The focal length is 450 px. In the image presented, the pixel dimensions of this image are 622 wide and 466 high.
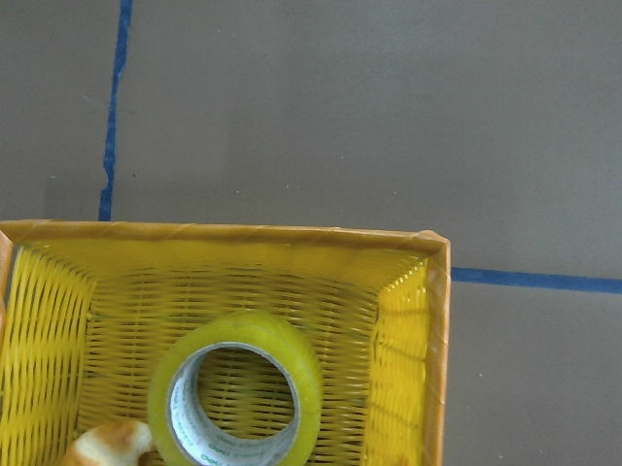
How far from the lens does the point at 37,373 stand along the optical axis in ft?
0.985

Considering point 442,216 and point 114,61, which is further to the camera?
point 114,61

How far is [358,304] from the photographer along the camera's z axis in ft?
1.058

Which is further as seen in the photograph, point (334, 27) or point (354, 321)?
point (334, 27)

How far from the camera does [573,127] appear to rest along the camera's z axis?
0.323 metres

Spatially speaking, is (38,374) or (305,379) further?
(38,374)

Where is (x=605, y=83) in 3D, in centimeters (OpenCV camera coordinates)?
(21.2, -10.7, 32.2)

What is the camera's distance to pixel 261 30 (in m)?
0.349

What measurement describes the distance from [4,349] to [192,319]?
11.8 centimetres

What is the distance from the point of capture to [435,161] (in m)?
0.331

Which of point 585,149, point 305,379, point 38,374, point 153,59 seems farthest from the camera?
point 153,59

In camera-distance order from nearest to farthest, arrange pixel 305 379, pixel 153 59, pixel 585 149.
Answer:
1. pixel 305 379
2. pixel 585 149
3. pixel 153 59

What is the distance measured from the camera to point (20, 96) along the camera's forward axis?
0.365 m

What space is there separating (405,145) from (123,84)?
227mm

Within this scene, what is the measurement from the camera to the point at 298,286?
326 mm

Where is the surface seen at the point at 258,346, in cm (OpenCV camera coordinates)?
(-3.3, 7.0, 27.5)

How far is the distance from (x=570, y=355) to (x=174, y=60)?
0.369 m

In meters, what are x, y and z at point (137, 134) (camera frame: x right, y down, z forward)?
(-0.138, -0.077, 0.354)

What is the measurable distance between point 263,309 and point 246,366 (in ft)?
0.141

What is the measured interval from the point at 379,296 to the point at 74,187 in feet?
0.829

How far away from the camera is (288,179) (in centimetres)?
34.1

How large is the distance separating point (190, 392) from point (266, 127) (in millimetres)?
201

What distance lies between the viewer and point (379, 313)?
31.8 cm
